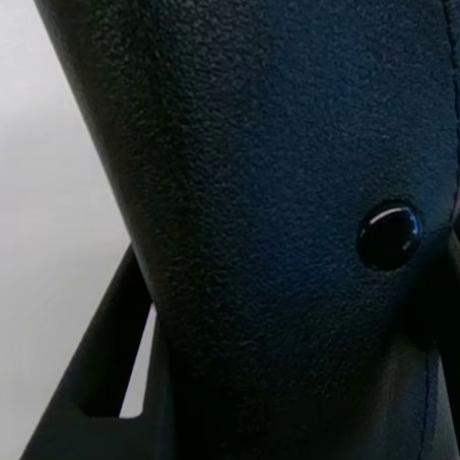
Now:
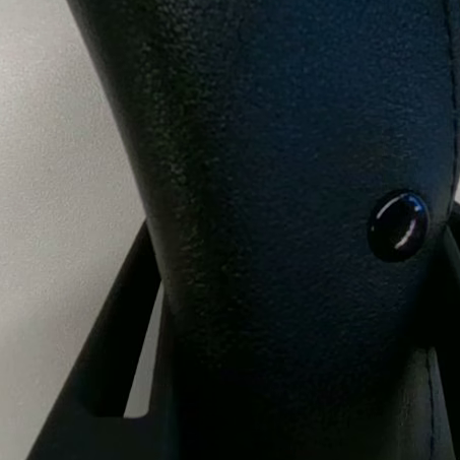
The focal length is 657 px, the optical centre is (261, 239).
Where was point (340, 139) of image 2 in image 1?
moved
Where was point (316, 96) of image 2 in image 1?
moved
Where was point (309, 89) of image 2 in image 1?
moved
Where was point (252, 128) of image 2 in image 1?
moved
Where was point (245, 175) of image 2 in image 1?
moved
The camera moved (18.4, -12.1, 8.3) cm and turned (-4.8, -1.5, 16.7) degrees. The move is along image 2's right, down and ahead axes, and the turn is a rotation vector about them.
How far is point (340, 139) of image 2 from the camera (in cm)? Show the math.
Same point in image 1: it moved, so can't triangulate
Depth ≈ 9.1 cm
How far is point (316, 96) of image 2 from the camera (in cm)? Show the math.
Same point in image 1: it moved, so can't triangulate
Depth ≈ 8.7 cm
